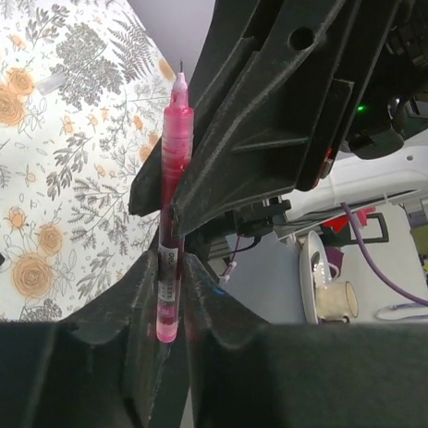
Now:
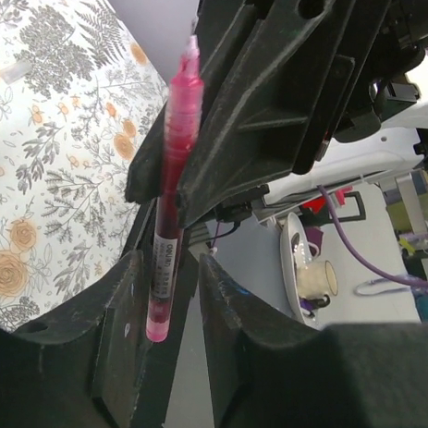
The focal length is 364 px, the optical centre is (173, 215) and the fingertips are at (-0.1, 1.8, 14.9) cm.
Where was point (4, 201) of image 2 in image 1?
[34, 205]
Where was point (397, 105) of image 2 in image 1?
[422, 123]
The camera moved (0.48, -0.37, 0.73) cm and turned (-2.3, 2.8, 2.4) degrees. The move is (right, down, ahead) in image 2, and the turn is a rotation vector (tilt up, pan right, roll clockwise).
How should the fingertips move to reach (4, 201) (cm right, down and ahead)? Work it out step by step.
In image 1: (34, 205)
Lens distortion: small
With the camera's turn undone = (34, 205) rotated by (2.3, -2.8, -2.4) degrees = (12, 196)
Parallax in x = 12 − 4 = 8 px, too small to triangulate
Depth by eye ≈ 33.7 cm
Right of the camera ≈ -15.8 cm
Down from the camera ≈ -1.3 cm
Offset = (right, down, depth) − fingertips = (-15.8, -1.3, 33.7) − (-0.1, 1.8, 14.9) = (-15.7, -3.1, 18.8) cm
Between the fingers? no
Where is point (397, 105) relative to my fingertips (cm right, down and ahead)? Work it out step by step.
In image 1: (422, 123)
Lens distortion: small
With the camera's turn undone = (422, 123) rotated by (2.3, -2.8, -2.4) degrees = (395, 101)
Parallax in y = 101 − 105 = -4 px, too small to triangulate
Depth by eye ≈ 27.2 cm
Right of the camera ≈ 17.1 cm
Down from the camera ≈ -8.3 cm
Offset = (right, down, depth) − fingertips = (17.1, -8.3, 27.2) − (-0.1, 1.8, 14.9) = (17.2, -10.1, 12.3) cm
Between the fingers? no
